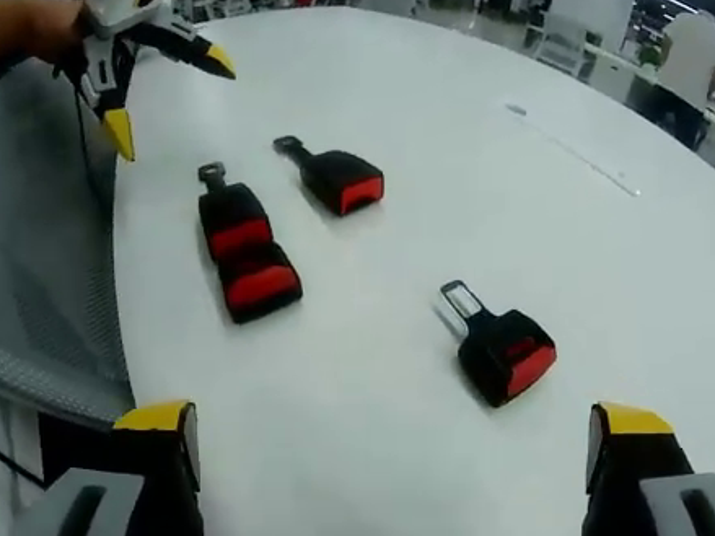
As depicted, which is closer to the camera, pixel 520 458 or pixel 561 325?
pixel 520 458

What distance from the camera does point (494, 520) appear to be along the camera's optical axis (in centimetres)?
14.2

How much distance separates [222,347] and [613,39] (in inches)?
156.78

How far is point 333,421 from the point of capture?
185mm

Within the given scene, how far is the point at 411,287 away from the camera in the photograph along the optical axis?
258 mm

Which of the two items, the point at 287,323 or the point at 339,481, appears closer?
the point at 339,481

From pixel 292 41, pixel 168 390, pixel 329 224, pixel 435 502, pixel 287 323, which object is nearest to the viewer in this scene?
pixel 435 502

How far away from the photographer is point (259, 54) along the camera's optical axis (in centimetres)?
68.8

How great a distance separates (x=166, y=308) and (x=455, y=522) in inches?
9.24

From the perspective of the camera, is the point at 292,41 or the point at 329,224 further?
the point at 292,41

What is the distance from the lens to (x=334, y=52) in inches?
27.14

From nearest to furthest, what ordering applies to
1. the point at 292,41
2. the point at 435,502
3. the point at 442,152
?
the point at 435,502, the point at 442,152, the point at 292,41

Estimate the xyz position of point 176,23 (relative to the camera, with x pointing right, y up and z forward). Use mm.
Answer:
(-184, 238, 242)

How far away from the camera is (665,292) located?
0.272 m

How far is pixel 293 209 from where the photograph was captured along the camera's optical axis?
0.312m

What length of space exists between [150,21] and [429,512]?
0.450m

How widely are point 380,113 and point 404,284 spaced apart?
30.7cm

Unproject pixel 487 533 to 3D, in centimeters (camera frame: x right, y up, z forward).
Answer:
(6.8, -14.6, 13.7)

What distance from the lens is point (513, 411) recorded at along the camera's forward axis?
19.0 centimetres

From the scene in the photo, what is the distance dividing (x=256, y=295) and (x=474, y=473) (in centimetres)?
17.1

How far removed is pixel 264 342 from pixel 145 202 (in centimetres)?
21.7

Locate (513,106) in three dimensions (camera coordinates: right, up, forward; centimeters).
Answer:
(29.6, 31.1, 56.3)

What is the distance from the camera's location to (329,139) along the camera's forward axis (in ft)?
1.318
